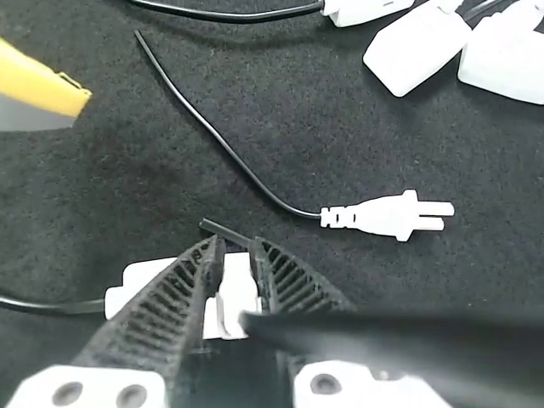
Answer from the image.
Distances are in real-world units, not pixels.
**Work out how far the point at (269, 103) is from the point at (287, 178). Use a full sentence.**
The point at (269, 103) and the point at (287, 178) sit about 3.9cm from each other.

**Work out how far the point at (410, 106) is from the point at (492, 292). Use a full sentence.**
The point at (410, 106) and the point at (492, 292) sit about 9.5cm from each other.

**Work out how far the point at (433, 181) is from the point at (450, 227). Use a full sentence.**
The point at (433, 181) and the point at (450, 227) sit about 2.3cm from each other.

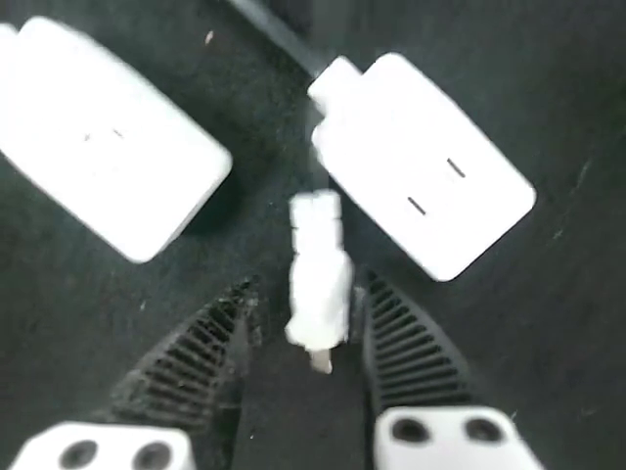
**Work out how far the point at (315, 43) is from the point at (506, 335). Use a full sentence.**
The point at (315, 43) and the point at (506, 335) sit about 10.2cm from each other.

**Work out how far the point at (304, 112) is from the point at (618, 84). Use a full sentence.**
The point at (304, 112) and the point at (618, 84) sit about 8.3cm from each other.

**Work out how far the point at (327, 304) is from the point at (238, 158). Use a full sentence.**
The point at (327, 304) and the point at (238, 158) sit about 4.4cm from each other.

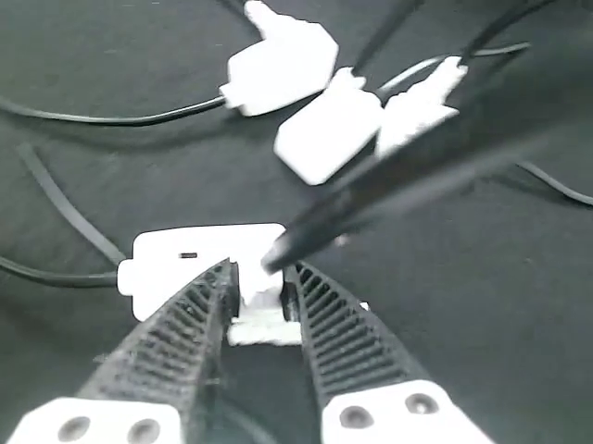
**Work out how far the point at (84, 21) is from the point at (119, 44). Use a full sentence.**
The point at (84, 21) and the point at (119, 44) sit about 2.4cm from each other.

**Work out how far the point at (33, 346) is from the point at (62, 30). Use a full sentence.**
The point at (33, 346) and the point at (62, 30) sit about 15.9cm from each other.

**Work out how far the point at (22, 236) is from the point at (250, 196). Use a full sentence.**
The point at (22, 236) and the point at (250, 196) sit about 9.7cm from each other.

